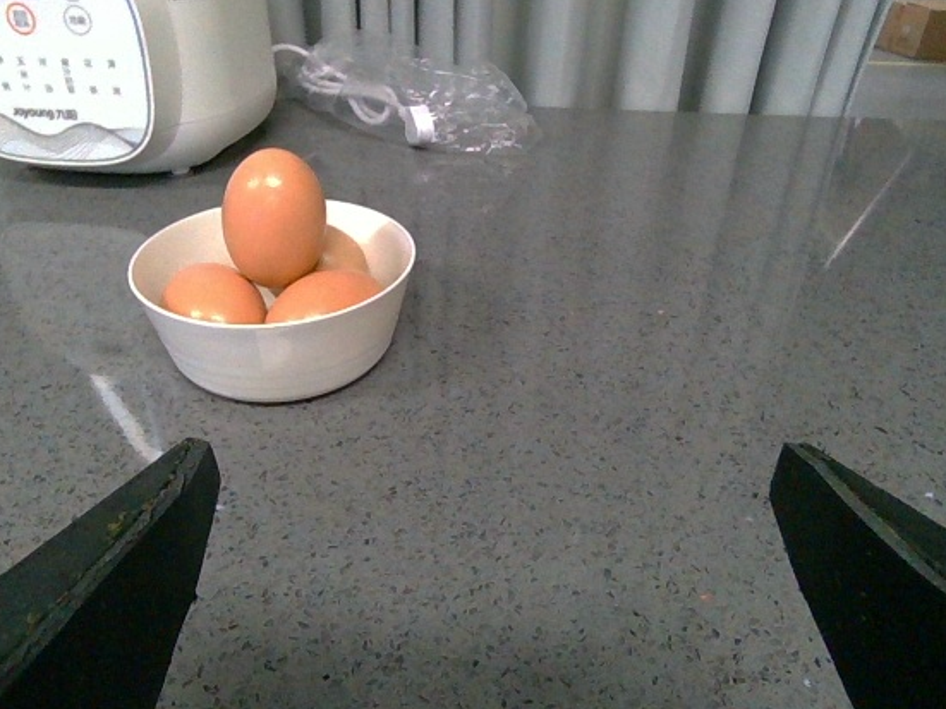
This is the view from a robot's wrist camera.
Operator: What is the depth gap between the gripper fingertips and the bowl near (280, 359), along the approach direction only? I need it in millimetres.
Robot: 134 mm
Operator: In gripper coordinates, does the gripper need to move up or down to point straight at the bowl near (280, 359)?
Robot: down
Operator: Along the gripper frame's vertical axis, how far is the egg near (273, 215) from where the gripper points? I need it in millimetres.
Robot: 35 mm down
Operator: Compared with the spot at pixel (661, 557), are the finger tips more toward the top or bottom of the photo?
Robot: top
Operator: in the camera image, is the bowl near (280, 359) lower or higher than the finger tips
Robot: higher
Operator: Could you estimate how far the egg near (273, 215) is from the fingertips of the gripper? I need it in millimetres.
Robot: 193 mm
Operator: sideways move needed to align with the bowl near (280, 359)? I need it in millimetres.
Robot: 63 mm to the left
